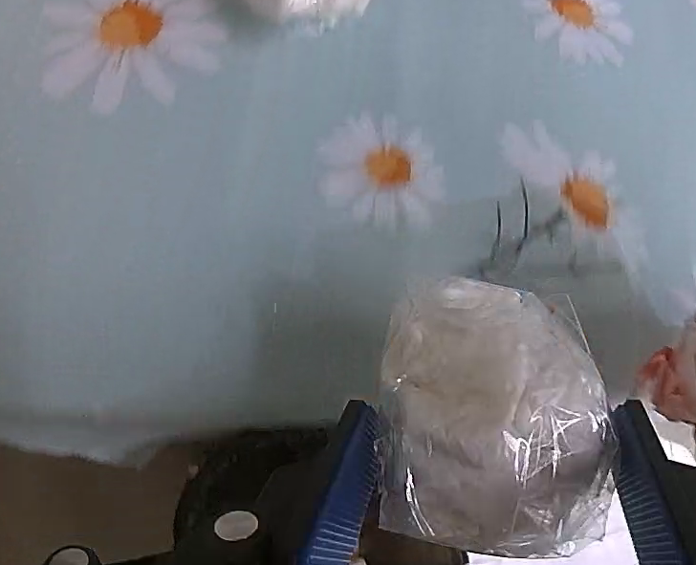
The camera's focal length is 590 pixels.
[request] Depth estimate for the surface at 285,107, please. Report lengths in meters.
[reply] 0.184 meters
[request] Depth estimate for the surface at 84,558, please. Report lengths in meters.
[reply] 0.078 meters
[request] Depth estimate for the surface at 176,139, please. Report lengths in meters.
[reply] 0.173 meters
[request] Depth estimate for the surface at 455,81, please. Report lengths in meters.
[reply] 0.202 meters
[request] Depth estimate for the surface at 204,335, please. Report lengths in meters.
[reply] 0.160 meters
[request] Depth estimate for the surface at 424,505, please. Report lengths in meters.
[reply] 0.105 meters
